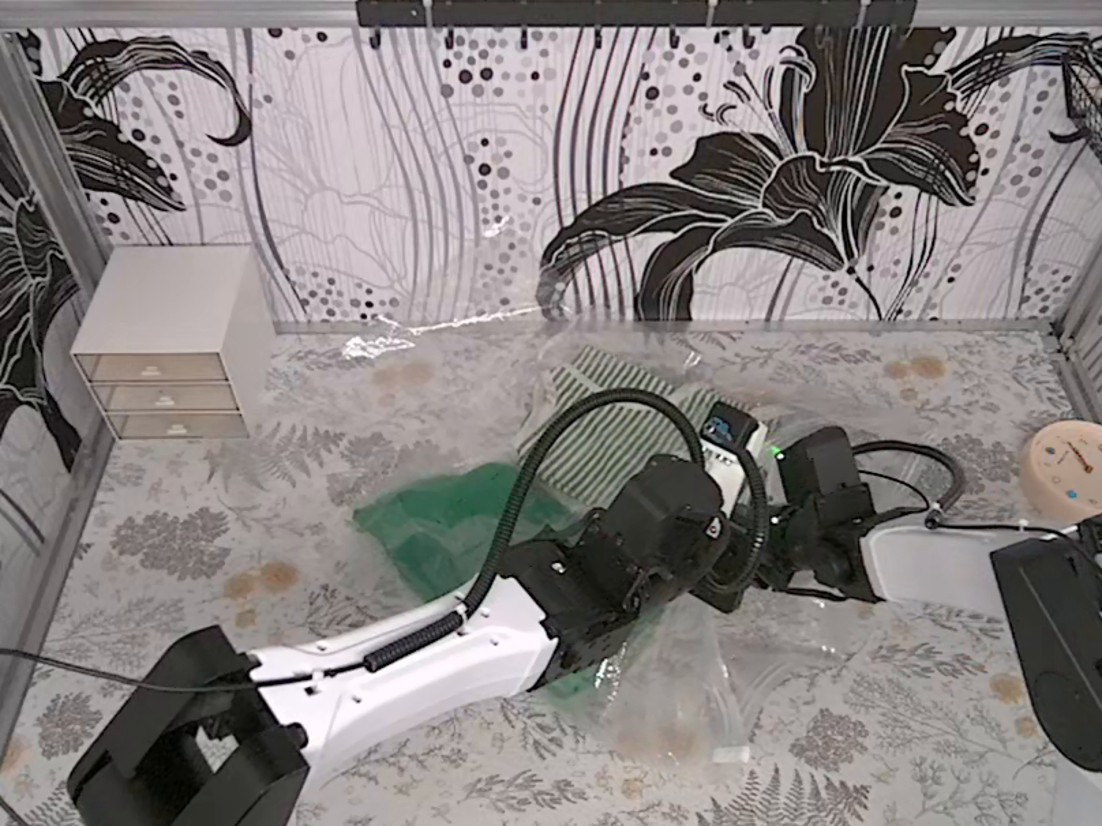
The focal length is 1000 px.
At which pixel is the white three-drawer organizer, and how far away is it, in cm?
(172, 341), 102.5 cm
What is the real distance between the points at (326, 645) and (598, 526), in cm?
20.0
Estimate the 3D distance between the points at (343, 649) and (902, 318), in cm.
97.6
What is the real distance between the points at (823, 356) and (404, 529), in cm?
55.0
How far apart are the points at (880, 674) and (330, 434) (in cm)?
63.5
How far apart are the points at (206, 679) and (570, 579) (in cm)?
23.3
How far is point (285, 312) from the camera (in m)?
1.255
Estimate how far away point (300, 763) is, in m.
0.472
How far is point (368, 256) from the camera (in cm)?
118.9
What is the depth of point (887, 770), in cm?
88.4
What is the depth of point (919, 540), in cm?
69.0
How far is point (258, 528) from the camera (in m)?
1.052
